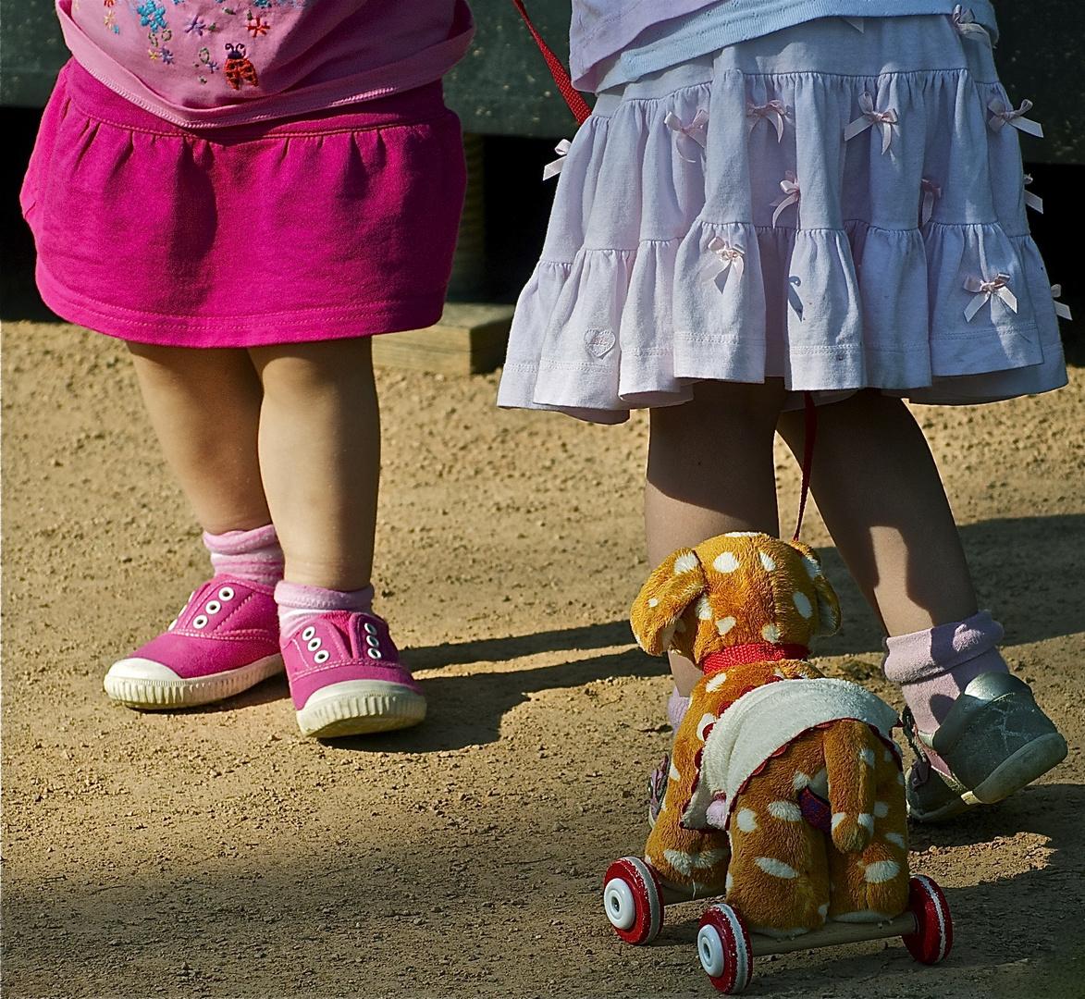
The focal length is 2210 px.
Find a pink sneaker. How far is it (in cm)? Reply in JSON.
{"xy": [204, 648], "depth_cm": 169.3}
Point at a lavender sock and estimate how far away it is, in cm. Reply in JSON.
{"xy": [942, 664], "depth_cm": 141.5}
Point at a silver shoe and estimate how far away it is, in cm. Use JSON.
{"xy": [980, 748], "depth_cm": 137.0}
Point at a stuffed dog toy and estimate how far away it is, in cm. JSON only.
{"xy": [770, 746], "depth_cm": 121.7}
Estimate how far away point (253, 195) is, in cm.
160.5
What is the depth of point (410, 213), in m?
1.606
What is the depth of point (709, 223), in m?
1.329
